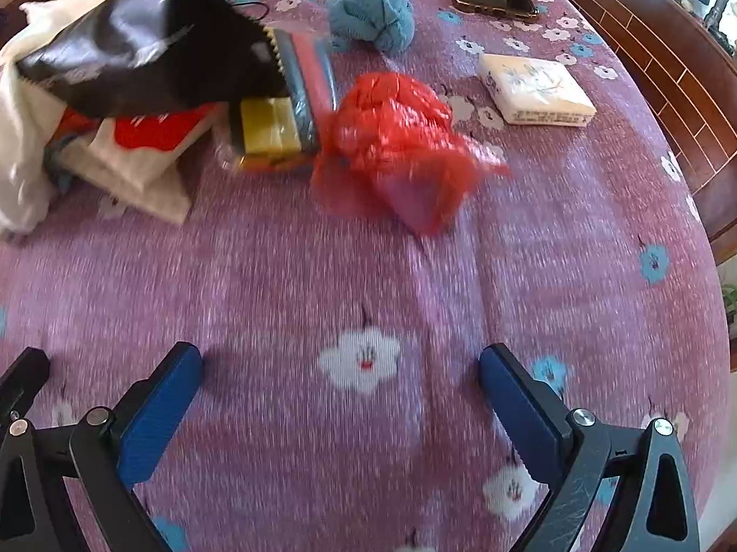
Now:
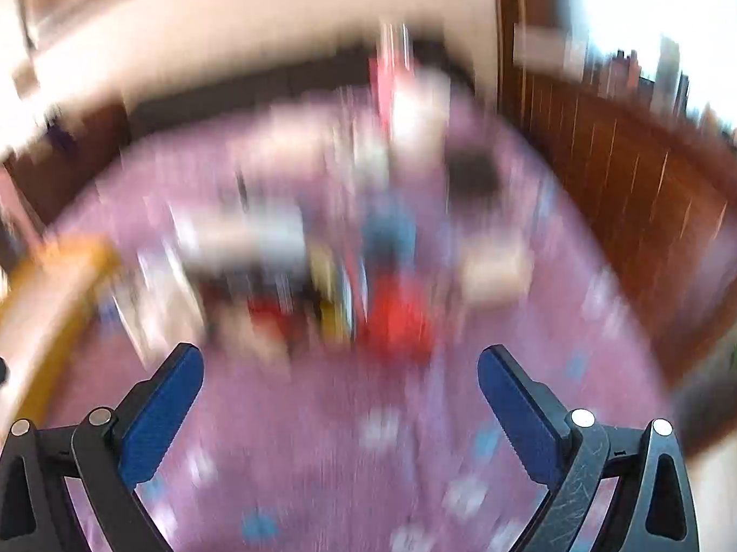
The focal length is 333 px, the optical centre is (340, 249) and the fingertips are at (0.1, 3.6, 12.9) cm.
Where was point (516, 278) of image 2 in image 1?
[573, 105]
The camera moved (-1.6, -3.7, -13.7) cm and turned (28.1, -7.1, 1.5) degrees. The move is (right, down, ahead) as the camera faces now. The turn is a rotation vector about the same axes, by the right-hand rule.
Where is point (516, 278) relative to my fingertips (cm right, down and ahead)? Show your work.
Match in image 1: (573, 105)
Lens distortion: too large to triangulate
Estimated depth ~ 28.7 cm
Right of the camera ~ 16.9 cm
Down from the camera ~ 2.8 cm
From the fingertips = (right, down, depth) - fingertips = (16.9, 2.8, 28.7) - (0.1, 3.6, 12.9) = (16.8, -0.8, 15.8) cm
Between the fingers? no
